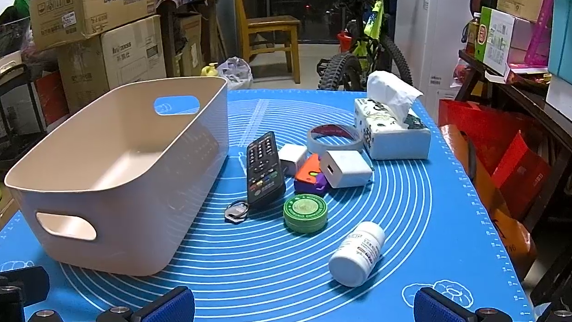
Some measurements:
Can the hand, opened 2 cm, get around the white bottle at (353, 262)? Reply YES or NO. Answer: NO
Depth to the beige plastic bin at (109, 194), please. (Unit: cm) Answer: I'd say 24.2 cm.
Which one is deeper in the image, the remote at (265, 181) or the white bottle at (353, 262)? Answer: It's the remote.
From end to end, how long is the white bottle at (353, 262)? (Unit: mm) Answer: 69 mm or so.
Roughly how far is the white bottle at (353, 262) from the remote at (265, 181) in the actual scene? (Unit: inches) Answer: About 6.4 in apart.
